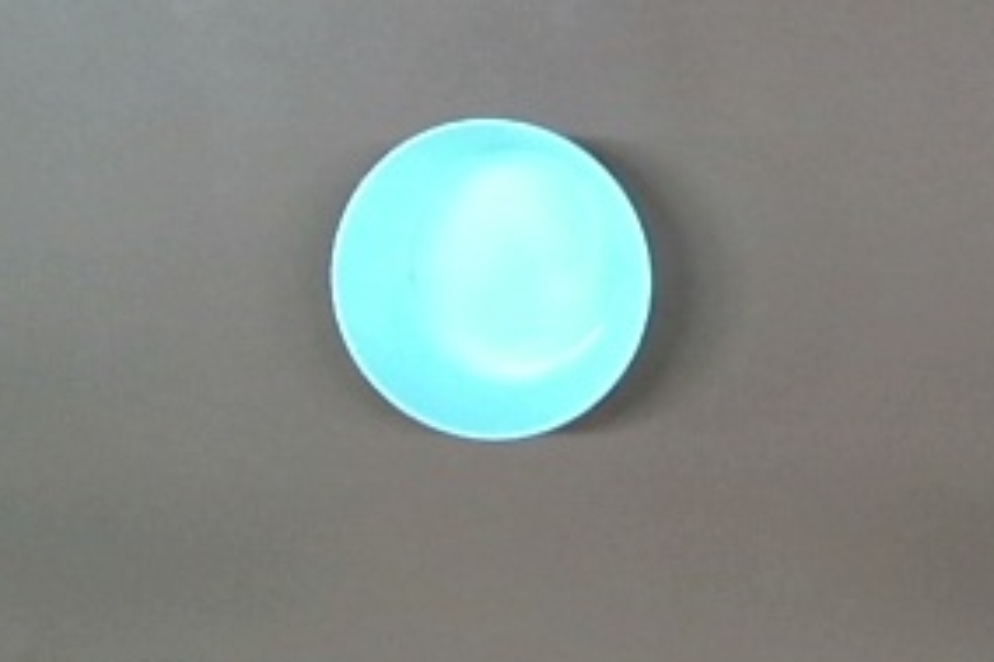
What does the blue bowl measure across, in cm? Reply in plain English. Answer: Somewhere near 12.3 cm.
